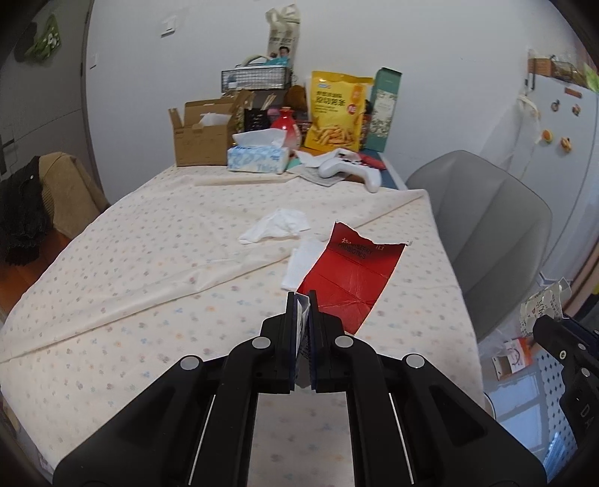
> The spot at (385,325) is how far from the camera (centimeters)? Round it. Digits only.
24
> For the spot at (170,392) and the spot at (348,296), whose distance to the camera is larger?
spot at (348,296)
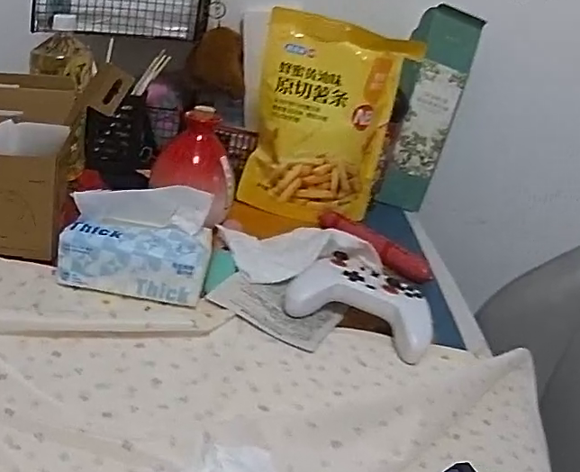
> The spot at (205,253) is how far from the camera (centimeters)? Round it. Digits only.
53
> For the spot at (475,70) and the spot at (554,248), whose distance to the camera is larger?
spot at (554,248)
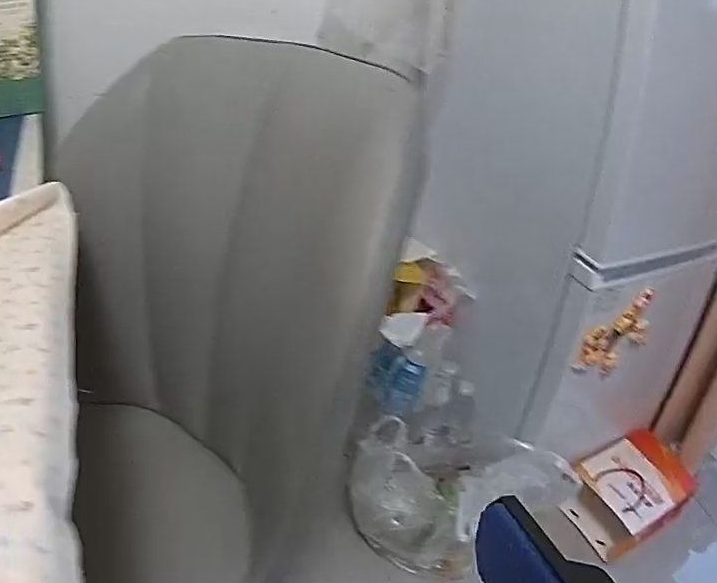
> The spot at (248,324) is how far from the camera (centimeters)? Round it. Digits only.
62
> For the spot at (304,224) and the spot at (692,280), whose distance to the camera is larger?
spot at (692,280)
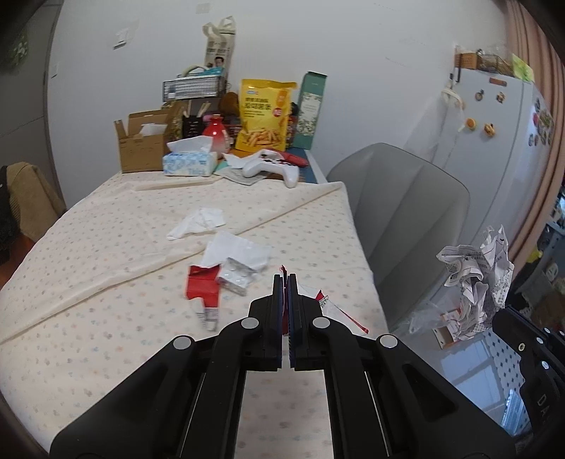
> The spot at (442,96) is how far from the camera (centimeters)? Round it. Digits only.
76
> For the spot at (237,358) and the spot at (311,149), whose distance to the camera is larger?
spot at (311,149)
